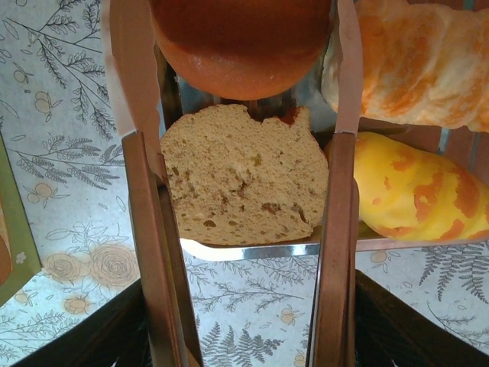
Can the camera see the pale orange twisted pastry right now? yes
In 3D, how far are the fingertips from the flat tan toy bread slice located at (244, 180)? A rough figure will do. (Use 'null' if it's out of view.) 0.09 m
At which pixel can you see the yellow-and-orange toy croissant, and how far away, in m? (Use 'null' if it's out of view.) (412, 192), 0.17 m
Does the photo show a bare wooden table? no
